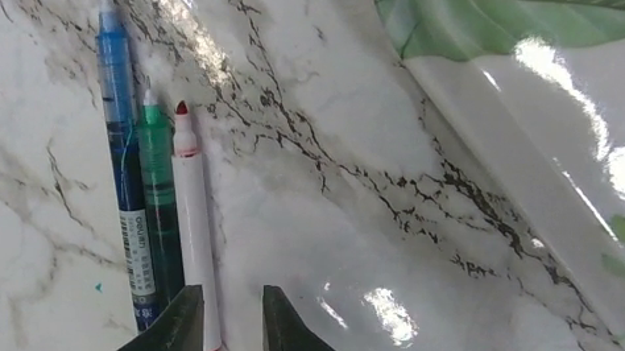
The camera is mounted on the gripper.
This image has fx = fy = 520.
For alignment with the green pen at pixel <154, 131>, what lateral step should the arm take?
left by 0.023 meters
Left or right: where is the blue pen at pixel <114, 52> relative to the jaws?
left
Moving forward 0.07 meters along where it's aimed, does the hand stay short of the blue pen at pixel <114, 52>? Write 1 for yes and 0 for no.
0
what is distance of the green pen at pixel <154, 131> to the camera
0.153 meters
